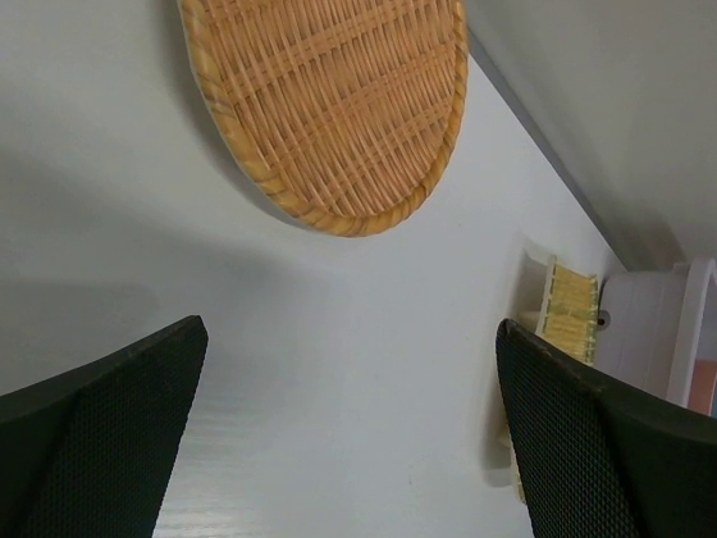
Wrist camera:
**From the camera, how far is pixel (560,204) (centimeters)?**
approximately 48 centimeters

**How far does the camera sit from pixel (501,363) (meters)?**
approximately 0.14 meters

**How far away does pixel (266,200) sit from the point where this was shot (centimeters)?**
approximately 22 centimeters

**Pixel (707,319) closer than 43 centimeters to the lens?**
no

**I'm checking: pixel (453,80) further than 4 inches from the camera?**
yes

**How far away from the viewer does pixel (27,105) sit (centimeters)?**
approximately 15 centimeters

